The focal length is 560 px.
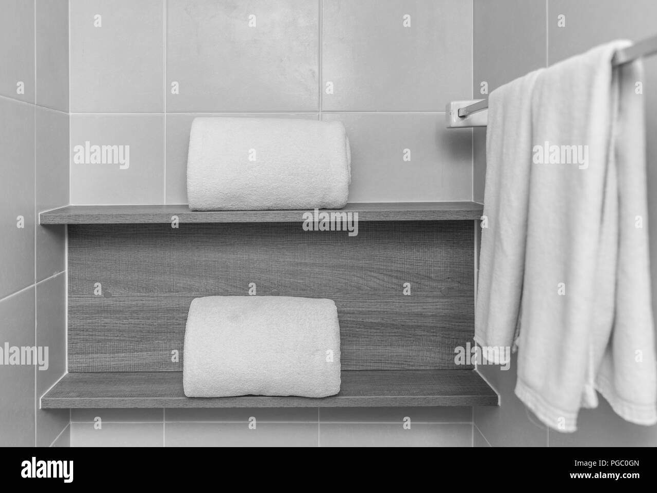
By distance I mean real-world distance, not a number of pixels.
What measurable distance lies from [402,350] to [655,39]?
782 mm

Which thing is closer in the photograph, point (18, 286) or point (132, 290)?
point (18, 286)

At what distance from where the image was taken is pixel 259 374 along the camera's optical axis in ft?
3.13

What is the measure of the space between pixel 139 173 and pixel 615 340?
91 centimetres

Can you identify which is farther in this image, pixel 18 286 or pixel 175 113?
pixel 175 113

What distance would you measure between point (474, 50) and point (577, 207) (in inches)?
26.4

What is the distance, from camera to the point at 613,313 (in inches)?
22.1

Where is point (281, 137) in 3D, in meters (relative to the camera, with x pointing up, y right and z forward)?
(0.19, -0.08, 0.96)

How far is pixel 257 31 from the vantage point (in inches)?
44.0

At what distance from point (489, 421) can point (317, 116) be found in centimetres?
68

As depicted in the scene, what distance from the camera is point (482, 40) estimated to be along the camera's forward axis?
1.08m

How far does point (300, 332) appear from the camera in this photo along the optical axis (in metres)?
0.97

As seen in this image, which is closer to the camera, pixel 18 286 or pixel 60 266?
pixel 18 286

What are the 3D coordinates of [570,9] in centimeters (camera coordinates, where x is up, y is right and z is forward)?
(32, 33, 77)

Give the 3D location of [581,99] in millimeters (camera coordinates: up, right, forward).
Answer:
(146, 252, 556)

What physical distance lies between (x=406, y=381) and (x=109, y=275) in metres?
0.62

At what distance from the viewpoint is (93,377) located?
1.10 meters

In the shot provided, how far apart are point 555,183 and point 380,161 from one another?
567 mm

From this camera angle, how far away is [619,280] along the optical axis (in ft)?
1.82

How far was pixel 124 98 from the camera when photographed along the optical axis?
1.12 m

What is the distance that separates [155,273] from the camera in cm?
111
